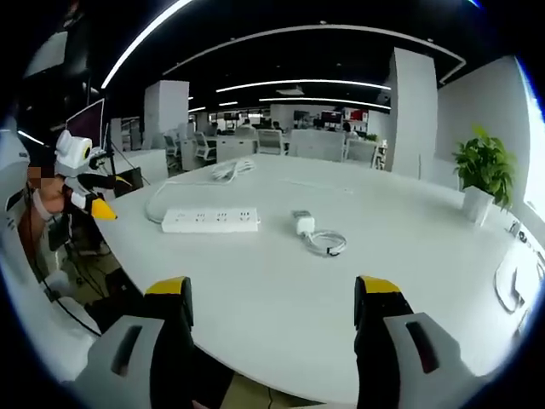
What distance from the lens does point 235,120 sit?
4.955 m

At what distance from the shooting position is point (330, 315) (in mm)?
178

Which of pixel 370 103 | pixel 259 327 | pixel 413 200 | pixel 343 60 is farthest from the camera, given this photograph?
pixel 370 103

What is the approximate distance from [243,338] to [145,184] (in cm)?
229.2

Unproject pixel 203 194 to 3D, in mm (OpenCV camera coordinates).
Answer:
(-217, -25, 536)

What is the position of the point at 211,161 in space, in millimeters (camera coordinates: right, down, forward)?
(-1282, -858, 3530)

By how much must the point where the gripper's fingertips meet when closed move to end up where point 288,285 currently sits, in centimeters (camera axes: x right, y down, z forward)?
(0.9, 5.8, 9.9)

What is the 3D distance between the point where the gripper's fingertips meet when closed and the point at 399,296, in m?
0.081

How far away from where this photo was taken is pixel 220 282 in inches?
8.92

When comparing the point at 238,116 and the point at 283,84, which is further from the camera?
the point at 238,116

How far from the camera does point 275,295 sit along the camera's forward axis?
0.212 meters

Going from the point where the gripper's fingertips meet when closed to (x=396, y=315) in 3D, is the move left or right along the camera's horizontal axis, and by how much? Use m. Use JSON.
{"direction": "right", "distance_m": 0.046}

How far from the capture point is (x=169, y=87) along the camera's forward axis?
3.517m

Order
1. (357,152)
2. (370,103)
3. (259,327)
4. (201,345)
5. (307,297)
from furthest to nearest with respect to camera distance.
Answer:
(370,103) → (357,152) → (307,297) → (259,327) → (201,345)

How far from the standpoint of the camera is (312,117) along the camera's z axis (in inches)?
191.82

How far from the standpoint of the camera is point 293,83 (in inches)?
169.23

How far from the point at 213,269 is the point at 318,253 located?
6.87 inches

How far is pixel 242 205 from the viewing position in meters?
0.466

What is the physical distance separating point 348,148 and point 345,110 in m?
3.404

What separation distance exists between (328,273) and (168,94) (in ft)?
17.378

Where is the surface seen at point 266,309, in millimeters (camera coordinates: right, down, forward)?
(-9, 129, 190)

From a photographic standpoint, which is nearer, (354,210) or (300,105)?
(354,210)

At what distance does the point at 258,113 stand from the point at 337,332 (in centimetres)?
549.2

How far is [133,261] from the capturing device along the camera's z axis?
23.5cm

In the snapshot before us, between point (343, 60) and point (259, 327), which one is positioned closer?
point (259, 327)

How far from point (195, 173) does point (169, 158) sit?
3.904m

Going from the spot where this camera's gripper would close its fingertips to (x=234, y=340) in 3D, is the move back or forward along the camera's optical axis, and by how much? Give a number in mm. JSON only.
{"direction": "forward", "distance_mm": 20}
